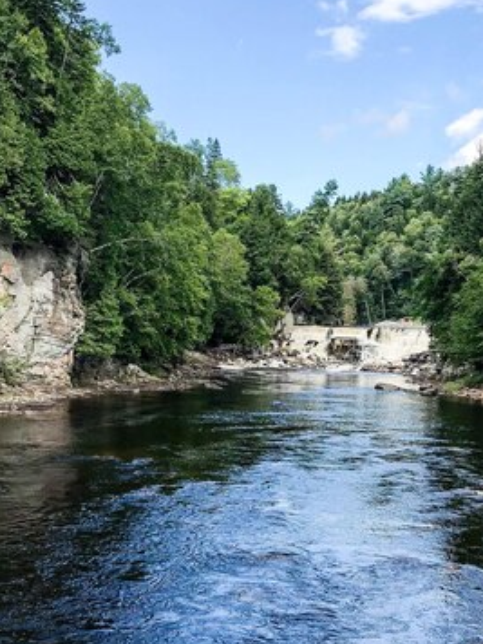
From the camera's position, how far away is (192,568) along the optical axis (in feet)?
45.4

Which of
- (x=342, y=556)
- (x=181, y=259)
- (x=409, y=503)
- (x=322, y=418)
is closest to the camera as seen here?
(x=342, y=556)

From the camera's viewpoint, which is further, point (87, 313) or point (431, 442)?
point (87, 313)

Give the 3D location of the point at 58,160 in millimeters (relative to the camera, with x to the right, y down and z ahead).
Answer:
(-10445, -9221, 43657)

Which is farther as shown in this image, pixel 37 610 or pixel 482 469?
pixel 482 469

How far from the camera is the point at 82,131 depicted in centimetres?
4515

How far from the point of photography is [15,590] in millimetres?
12177

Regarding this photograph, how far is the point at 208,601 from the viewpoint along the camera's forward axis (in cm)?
1229

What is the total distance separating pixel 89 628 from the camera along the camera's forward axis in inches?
430

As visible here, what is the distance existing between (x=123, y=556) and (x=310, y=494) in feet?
23.2

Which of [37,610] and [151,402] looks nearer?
[37,610]

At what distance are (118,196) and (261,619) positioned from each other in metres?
41.0

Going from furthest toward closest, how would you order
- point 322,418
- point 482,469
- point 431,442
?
point 322,418 → point 431,442 → point 482,469

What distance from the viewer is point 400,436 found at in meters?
31.0

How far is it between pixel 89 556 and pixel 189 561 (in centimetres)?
189

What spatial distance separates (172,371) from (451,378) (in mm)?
22688

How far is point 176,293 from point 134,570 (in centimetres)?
4469

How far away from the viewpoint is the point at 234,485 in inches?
819

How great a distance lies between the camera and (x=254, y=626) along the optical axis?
1134 centimetres

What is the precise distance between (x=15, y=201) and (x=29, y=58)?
8605 millimetres

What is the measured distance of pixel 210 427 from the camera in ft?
104

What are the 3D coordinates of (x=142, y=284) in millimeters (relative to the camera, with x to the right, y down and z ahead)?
(-7135, -2622, 54304)

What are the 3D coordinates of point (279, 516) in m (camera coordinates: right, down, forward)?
(0.91, 4.65, 17.78)
